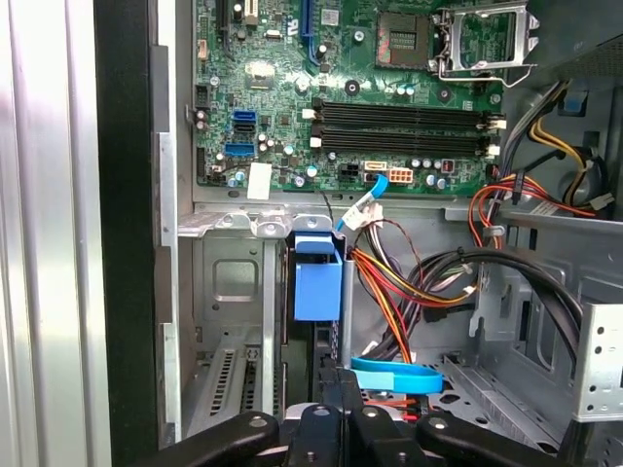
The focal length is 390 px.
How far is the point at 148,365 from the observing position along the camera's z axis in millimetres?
152

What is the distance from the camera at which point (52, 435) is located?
5.95 inches

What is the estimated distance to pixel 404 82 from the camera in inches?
11.88

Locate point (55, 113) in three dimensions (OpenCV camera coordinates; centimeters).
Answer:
(-9.1, -4.5, 13.5)

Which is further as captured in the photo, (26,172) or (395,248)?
(395,248)

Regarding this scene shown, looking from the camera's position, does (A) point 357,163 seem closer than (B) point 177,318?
No

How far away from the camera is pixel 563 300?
23.3 centimetres

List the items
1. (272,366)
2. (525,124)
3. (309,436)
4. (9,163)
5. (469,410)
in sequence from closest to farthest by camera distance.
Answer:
1. (309,436)
2. (9,163)
3. (272,366)
4. (469,410)
5. (525,124)

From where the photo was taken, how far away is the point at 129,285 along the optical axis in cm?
14.7

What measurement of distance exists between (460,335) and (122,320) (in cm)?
29.7

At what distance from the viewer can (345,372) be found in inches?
6.32

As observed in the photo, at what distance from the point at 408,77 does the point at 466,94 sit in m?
0.051

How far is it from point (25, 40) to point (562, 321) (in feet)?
0.952

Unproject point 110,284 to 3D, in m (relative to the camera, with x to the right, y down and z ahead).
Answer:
(-0.077, 0.018, 0.147)

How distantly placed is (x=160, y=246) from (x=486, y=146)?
256 millimetres

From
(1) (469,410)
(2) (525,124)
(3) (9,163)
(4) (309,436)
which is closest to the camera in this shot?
(4) (309,436)

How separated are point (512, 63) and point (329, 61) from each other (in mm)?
138

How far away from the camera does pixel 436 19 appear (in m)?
0.296

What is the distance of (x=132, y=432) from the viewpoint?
6.11 inches

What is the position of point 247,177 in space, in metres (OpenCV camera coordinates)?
(-0.049, -0.047, 0.297)

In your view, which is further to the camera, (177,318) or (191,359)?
(191,359)

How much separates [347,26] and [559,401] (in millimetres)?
303

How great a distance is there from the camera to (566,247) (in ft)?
0.792
